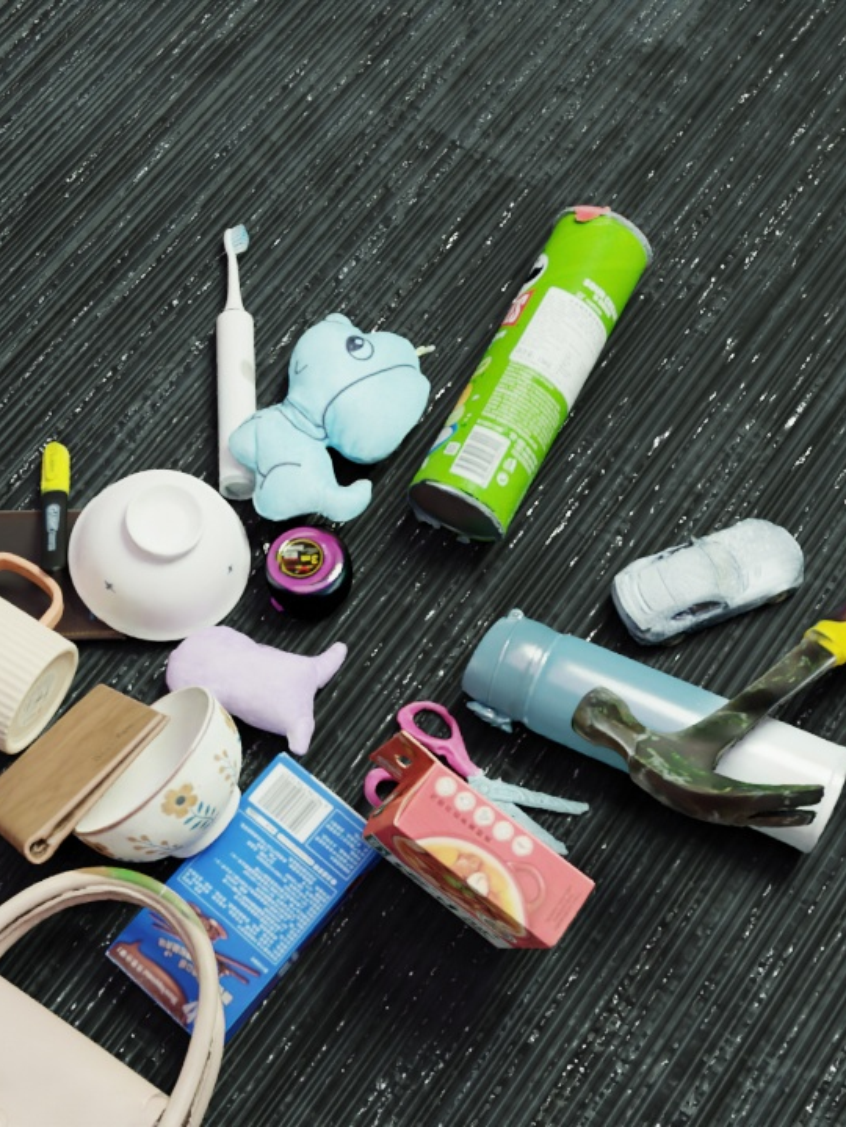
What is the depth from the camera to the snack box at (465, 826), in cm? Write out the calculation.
Edges: (370, 755), (574, 917)
Physical span across the view ≈ 14.2 cm
Apparent span = √((574 − 370)² + (917 − 755)²) = 260 px
Focal length ≈ 1440 px
Distance from the camera = focal length × physical span ÷ apparent span = 1440 × 14.2 ÷ 260 = 78.6 cm
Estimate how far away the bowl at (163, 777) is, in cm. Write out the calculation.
Edges: (217, 698), (114, 859)
Physical span across the view ≈ 11.3 cm
Apparent span = √((217 − 114)² + (859 − 698)²) = 191 px
Distance from the camera = focal length × physical span ÷ apparent span = 1440 × 11.3 ÷ 191 = 85.2 cm
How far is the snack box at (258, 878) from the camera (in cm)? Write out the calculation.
Edges: (338, 795), (156, 1004)
Physical span across the view ≈ 16.2 cm
Apparent span = √((338 − 156)² + (1004 − 795)²) = 277 px
Distance from the camera = focal length × physical span ÷ apparent span = 1440 × 16.2 ÷ 277 = 84.2 cm
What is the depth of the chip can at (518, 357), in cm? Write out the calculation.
Edges: (616, 213), (446, 530)
Physical span across the view ≈ 23.6 cm
Apparent span = √((616 − 446)² + (530 − 213)²) = 360 px
Distance from the camera = focal length × physical span ÷ apparent span = 1440 × 23.6 ÷ 360 = 94.4 cm
